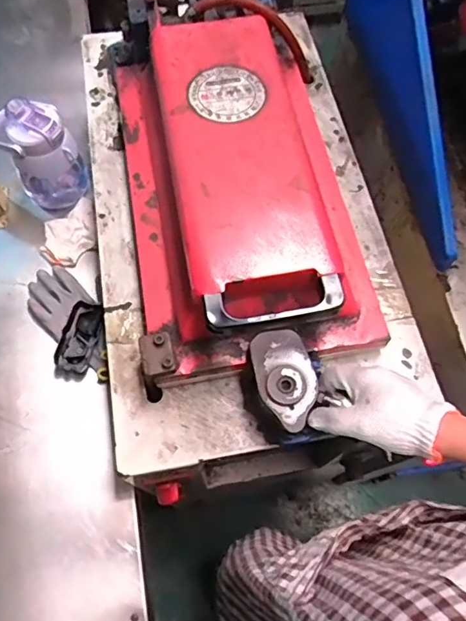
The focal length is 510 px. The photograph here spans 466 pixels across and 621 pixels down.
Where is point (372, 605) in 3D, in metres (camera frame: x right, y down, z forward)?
(0.084, 0.179, 0.314)

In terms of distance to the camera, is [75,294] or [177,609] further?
[177,609]

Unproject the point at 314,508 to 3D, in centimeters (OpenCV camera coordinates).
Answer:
(22.3, 54.0, 141.0)

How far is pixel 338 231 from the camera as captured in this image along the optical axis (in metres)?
0.678

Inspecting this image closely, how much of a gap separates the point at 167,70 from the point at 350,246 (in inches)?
13.41

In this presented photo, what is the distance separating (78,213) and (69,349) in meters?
0.257

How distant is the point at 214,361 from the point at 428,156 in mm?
407

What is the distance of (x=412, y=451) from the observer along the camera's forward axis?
0.508 metres

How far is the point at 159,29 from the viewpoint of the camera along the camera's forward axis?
27.91 inches

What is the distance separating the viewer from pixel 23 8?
3.655 feet

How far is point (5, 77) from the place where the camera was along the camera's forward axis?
1.024 m

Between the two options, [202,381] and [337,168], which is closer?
[202,381]

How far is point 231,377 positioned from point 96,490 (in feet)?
0.908

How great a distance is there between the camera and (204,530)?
136.9cm

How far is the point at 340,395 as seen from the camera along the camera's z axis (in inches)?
22.14

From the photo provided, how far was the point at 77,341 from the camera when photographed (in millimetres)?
795

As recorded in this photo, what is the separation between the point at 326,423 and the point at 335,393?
1.63 inches

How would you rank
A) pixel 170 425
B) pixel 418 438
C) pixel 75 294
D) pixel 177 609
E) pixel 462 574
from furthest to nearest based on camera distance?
pixel 177 609
pixel 75 294
pixel 170 425
pixel 418 438
pixel 462 574

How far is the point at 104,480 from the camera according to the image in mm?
738

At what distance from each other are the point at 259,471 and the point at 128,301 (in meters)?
0.461

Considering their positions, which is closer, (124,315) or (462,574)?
(462,574)

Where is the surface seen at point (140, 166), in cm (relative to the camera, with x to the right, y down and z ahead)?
(-13.3, -20.6, 72.4)

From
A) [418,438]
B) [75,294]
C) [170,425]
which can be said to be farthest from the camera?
[75,294]
